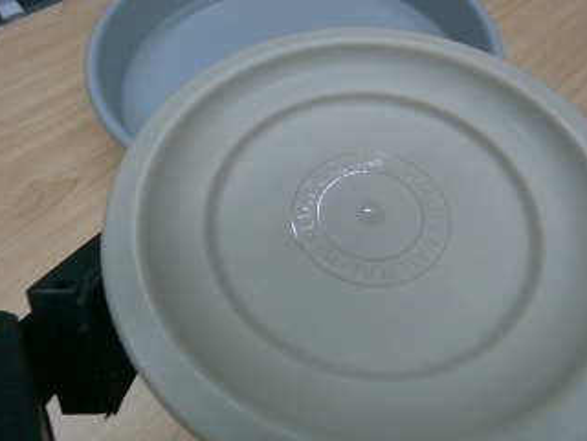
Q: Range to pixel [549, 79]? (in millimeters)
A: I'd estimate 281 mm.
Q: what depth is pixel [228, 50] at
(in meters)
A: Estimated at 0.292 m.
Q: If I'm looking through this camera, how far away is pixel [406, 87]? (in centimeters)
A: 8.5 cm or so.
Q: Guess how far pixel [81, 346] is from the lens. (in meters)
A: That's 0.069 m.
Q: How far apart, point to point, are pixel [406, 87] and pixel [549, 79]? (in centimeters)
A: Roughly 26.7 cm.
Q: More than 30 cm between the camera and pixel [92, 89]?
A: Nope.
